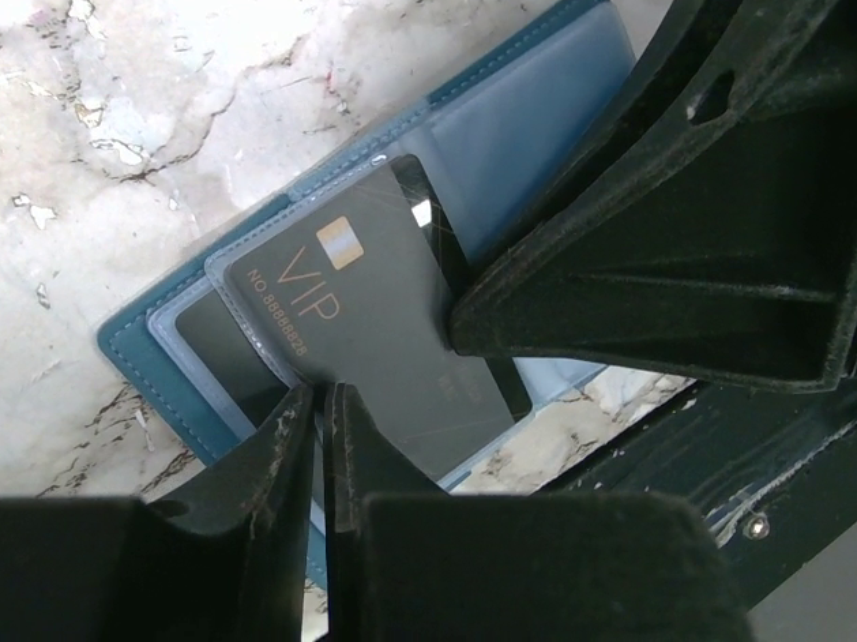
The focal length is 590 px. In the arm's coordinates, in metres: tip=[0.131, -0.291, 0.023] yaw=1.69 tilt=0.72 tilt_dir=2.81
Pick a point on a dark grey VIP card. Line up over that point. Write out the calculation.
Dark grey VIP card: at (341, 284)
Spot straight below the gripper: (308, 379)
Gap right in the image: about 0.005 m
Gap up in the image: about 0.028 m
Image right, in the arm's axes = (cos(yaw), sin(yaw)) = (cos(1.69), sin(1.69)) = (-0.119, 0.993)
Image up, in the arm's axes = (-sin(yaw), cos(yaw)) = (-0.993, -0.119)
Move = gap right * image right + gap up * image up = 0.005 * (-0.119, 0.993) + 0.028 * (-0.993, -0.119) = (-0.028, 0.002) m
Target = tip + move = (0.131, -0.291) + (-0.028, 0.002) = (0.103, -0.289) m
Distance to move = sqrt((-0.028)^2 + 0.002^2) = 0.028 m
Lined up already (within 0.02 m)? 0.028 >= 0.02, so no
